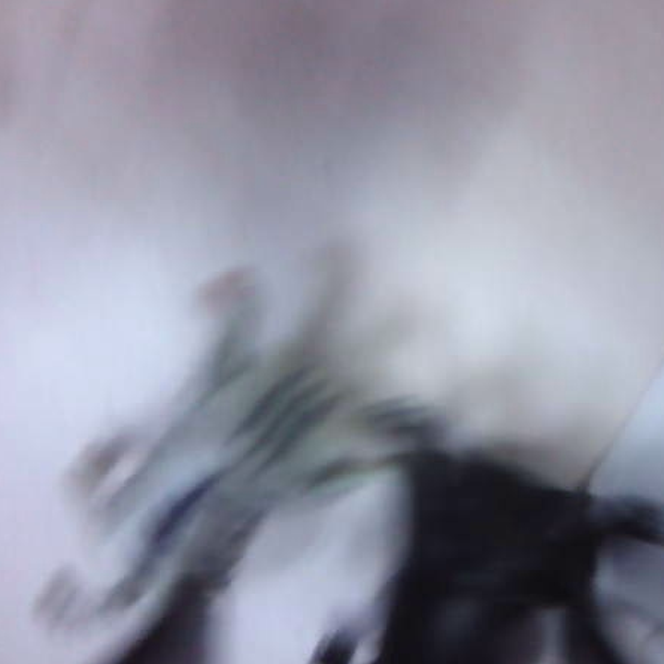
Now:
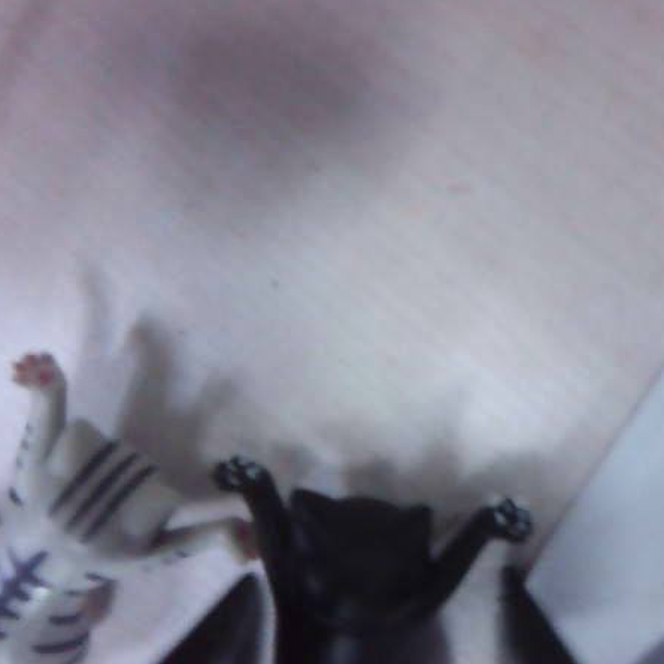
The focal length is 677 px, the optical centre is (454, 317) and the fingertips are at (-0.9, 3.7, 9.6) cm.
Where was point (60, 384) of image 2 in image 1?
[246, 306]
